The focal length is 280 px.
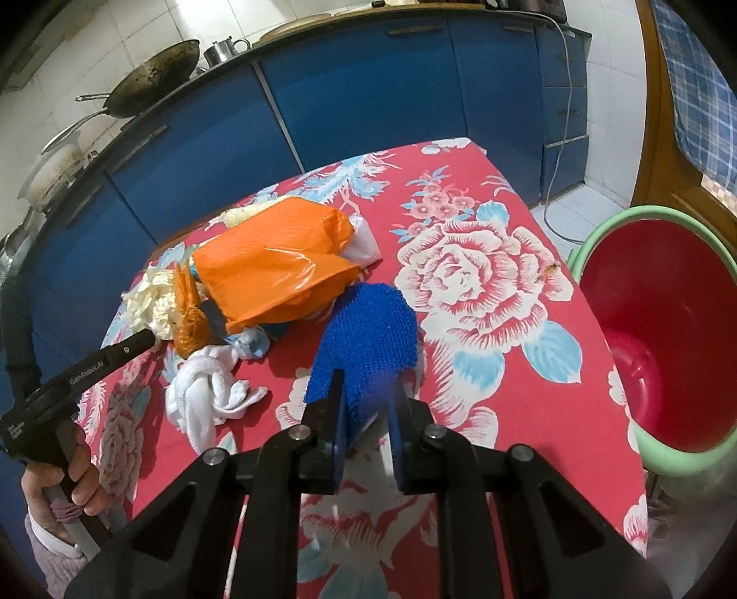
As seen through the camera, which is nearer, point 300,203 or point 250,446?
point 250,446

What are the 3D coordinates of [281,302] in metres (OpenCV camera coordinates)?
(-0.037, -0.002, 0.121)

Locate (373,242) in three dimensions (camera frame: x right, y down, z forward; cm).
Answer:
(0.5, -4.4, 19.4)

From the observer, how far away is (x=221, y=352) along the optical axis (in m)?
0.17

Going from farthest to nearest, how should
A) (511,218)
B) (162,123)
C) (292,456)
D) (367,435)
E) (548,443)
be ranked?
(162,123) > (511,218) > (367,435) > (548,443) > (292,456)

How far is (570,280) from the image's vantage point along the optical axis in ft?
0.48

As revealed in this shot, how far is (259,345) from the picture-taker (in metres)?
0.18

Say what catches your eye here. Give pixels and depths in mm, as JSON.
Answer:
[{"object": "blue knitted cloth", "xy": [368, 327], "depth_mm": 126}, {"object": "orange plastic bag", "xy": [271, 272], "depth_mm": 130}, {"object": "white cloth", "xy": [207, 391], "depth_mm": 128}]

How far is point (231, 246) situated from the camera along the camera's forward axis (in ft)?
0.49

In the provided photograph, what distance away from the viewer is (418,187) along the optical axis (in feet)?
0.85

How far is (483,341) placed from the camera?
5.65 inches

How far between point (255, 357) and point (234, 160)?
0.50 m

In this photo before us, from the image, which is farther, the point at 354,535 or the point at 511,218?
the point at 511,218

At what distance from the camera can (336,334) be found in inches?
5.18

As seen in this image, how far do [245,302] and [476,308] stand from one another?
0.412 ft

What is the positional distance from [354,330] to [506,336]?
8.3 cm

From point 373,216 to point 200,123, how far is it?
467mm

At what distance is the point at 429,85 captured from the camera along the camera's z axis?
0.52 meters
